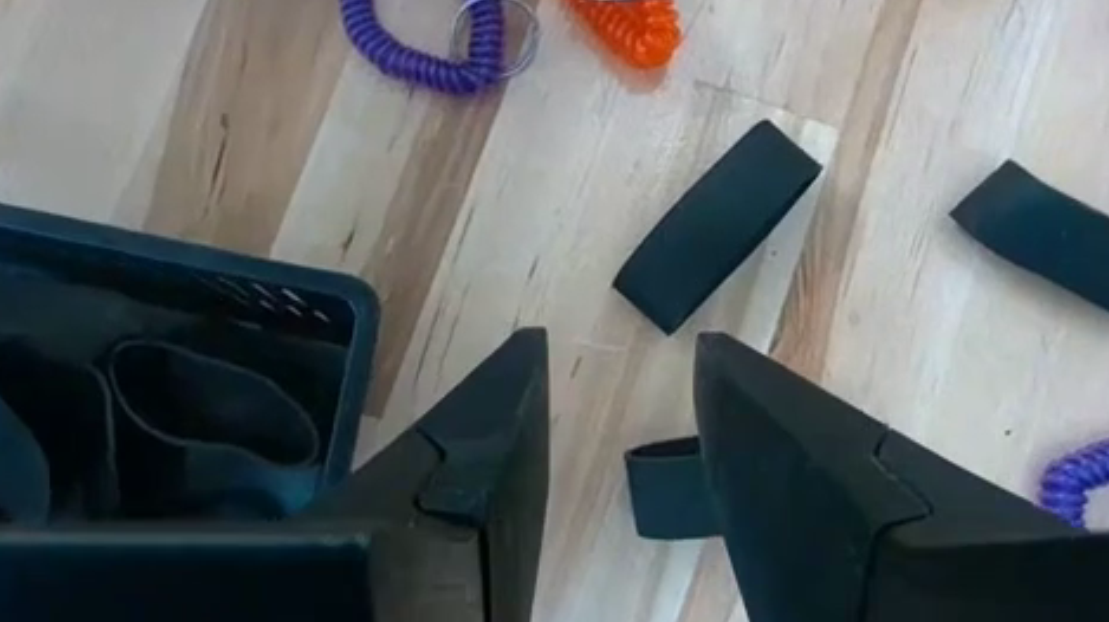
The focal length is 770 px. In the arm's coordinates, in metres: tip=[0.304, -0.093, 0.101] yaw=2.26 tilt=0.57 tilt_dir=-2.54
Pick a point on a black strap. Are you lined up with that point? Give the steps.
Black strap: pixel (665, 469)
Where the gripper would land: (569, 390)
Offset right in the picture ≈ 0.022 m
Offset up in the picture ≈ -0.019 m
Picture right, in the arm's axes = (cos(yaw), sin(yaw)) = (cos(2.26), sin(2.26)) = (-0.636, 0.772)
Picture up, in the arm's axes = (-sin(yaw), cos(yaw)) = (-0.772, -0.636)
Move = offset right × picture right + offset up × picture up = 0.022 × (-0.636, 0.772) + (-0.019) × (-0.772, -0.636) = (0.001, 0.029) m
Target = tip + move = (0.304, -0.093) + (0.001, 0.029) = (0.305, -0.064) m
Length of the move = √(0.001² + 0.029²) = 0.029 m
Lined up (within 0.02 m)? 0.029 ≥ 0.02, so no
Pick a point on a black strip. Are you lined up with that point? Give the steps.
Black strip: pixel (738, 199)
Where the gripper would land: (569, 390)
Offset right in the picture ≈ 0.042 m
Offset up in the picture ≈ 0.046 m
Picture right, in the arm's axes = (cos(yaw), sin(yaw)) = (cos(2.26), sin(2.26)) = (-0.636, 0.772)
Picture up, in the arm's axes = (-sin(yaw), cos(yaw)) = (-0.772, -0.636)
Move = offset right × picture right + offset up × picture up = 0.042 × (-0.636, 0.772) + 0.046 × (-0.772, -0.636) = (-0.062, 0.003) m
Target = tip + move = (0.304, -0.093) + (-0.062, 0.003) = (0.242, -0.090) m
Length of the move = √((-0.062)² + 0.003²) = 0.062 m
Lined up (within 0.02 m)? 0.062 ≥ 0.02, so no
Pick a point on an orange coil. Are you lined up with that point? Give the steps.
Orange coil: pixel (632, 24)
Where the gripper would land: (569, 390)
Offset right in the picture ≈ 0.015 m
Offset up in the picture ≈ 0.091 m
Picture right, in the arm's axes = (cos(yaw), sin(yaw)) = (cos(2.26), sin(2.26)) = (-0.636, 0.772)
Picture up, in the arm's axes = (-sin(yaw), cos(yaw)) = (-0.772, -0.636)
Move = offset right × picture right + offset up × picture up = 0.015 × (-0.636, 0.772) + 0.091 × (-0.772, -0.636) = (-0.080, -0.046) m
Target = tip + move = (0.304, -0.093) + (-0.080, -0.046) = (0.224, -0.139) m
Length of the move = √((-0.080)² + (-0.046)²) = 0.092 m
Lined up (within 0.02 m)? 0.092 ≥ 0.02, so no
